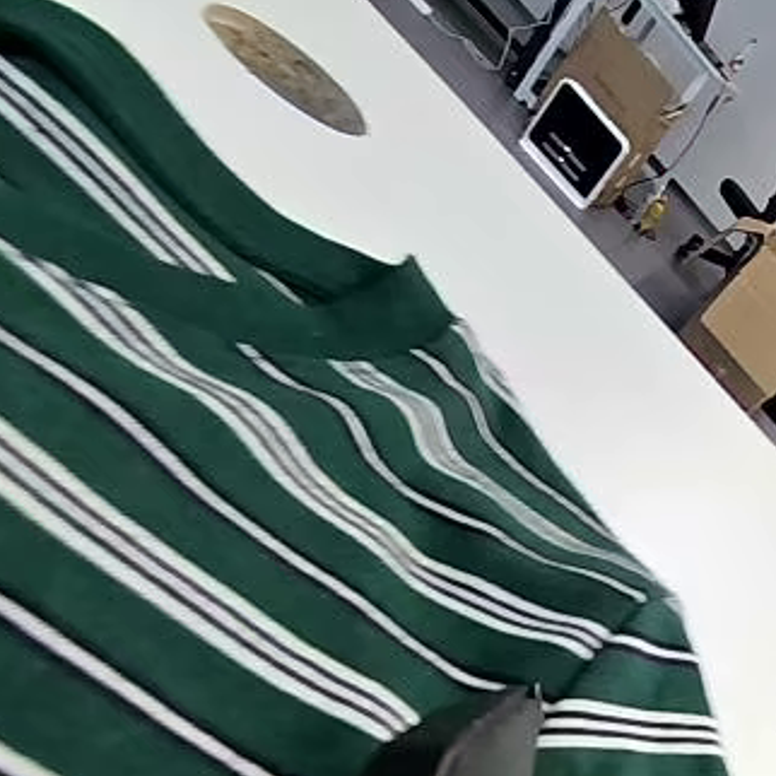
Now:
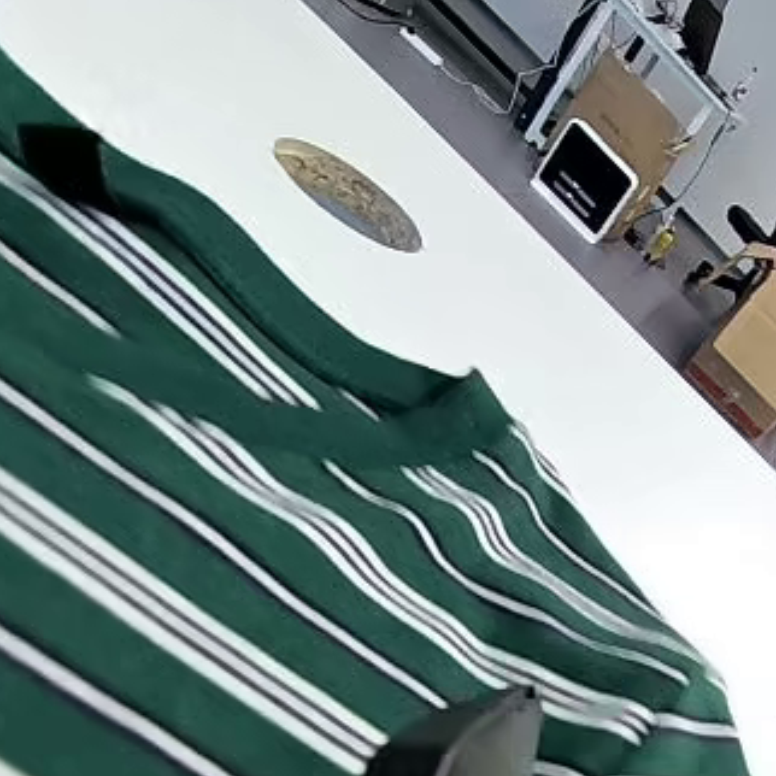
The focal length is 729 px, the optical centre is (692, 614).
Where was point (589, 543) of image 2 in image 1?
[539, 459]
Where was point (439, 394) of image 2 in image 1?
[371, 282]
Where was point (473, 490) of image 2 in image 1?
[410, 387]
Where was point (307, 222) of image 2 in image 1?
[243, 95]
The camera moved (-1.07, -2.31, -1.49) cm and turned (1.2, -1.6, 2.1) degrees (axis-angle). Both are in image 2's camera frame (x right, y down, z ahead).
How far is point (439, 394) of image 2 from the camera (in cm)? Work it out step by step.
Match in image 1: (371, 282)
Lens distortion: small
Corrected for the turn = (371, 282) rotated by (-1.2, 1.6, -2.1) degrees = (386, 315)
Shift in y = 315 - 394 = -79 px
Pixels from centre = 315 - 614 = -299 px
Depth = (focal length * move down - pixels from centre * move ahead) / shift = (729 * (-2.31) - (-299) * (-1.49)) / (-79) = (-1683.99 - 445.51) / (-79) = -2129.5 / (-79) = 27.0 cm
